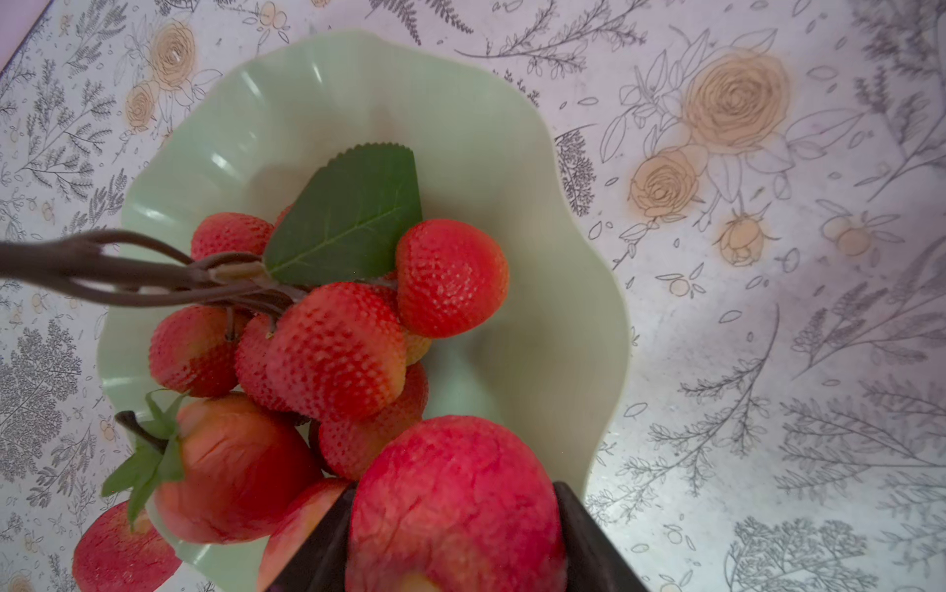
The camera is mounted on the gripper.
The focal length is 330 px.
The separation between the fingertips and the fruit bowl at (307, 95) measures 153 millimeters.
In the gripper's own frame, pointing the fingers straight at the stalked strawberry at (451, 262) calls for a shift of 2 millimeters left and 54 millimeters up.
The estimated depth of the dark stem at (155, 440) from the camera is 119 millimeters.
